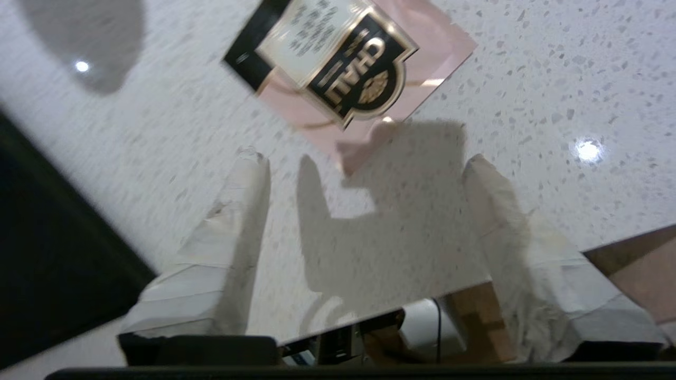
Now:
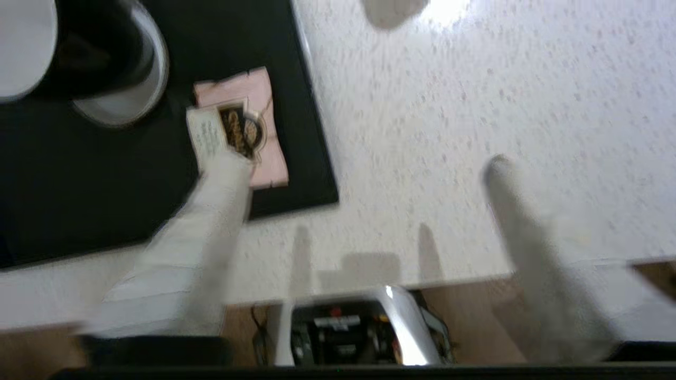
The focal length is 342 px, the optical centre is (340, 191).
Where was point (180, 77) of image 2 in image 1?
out of view
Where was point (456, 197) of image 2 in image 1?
[274, 254]
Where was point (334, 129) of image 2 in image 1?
[117, 212]
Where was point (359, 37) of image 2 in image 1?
[82, 103]
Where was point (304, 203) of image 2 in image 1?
[130, 292]
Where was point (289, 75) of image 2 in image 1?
[34, 169]
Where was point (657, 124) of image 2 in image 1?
[464, 129]
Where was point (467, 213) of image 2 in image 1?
[293, 268]
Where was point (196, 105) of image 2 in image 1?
out of view
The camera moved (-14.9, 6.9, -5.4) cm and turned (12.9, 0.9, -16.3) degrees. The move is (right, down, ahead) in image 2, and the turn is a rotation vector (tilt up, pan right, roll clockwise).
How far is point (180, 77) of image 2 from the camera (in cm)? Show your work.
Match in image 1: out of view, so can't triangulate
Estimated depth ≈ 28.3 cm
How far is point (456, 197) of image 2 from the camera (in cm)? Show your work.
Match in image 1: (274, 254)
Lens distortion: small
Corrected for the turn = (274, 254) rotated by (-12.9, -0.9, 16.3) degrees = (237, 314)
Parallax in x = 237 − 456 = -219 px
Pixels from centre = 237 − 340 = -103 px
Depth = (focal length × move right − pixels from centre × move ahead) ÷ parallax = (342 × (-14.9) − (-103) × (-5.4)) ÷ (-219) = (-5095.8 − 556.2) ÷ (-219) = -5652 ÷ (-219) = 25.8 cm
